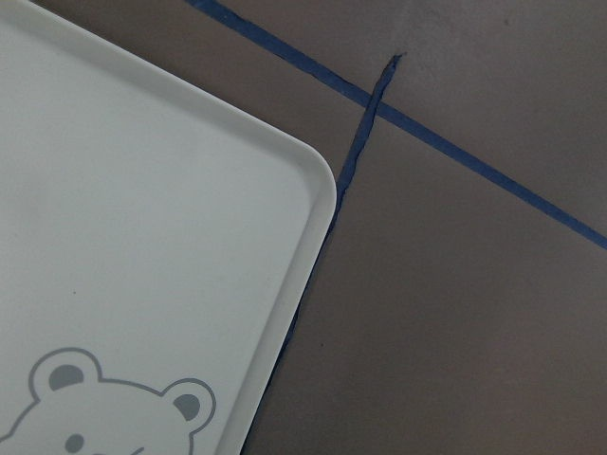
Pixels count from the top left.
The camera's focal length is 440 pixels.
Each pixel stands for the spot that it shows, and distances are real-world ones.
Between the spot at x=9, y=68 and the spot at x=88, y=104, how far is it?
3.9 cm
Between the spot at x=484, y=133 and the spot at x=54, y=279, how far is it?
30.3 cm
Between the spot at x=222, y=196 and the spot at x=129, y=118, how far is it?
6.6 cm
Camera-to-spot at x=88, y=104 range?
23.1 cm
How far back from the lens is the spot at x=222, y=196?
26.1 cm
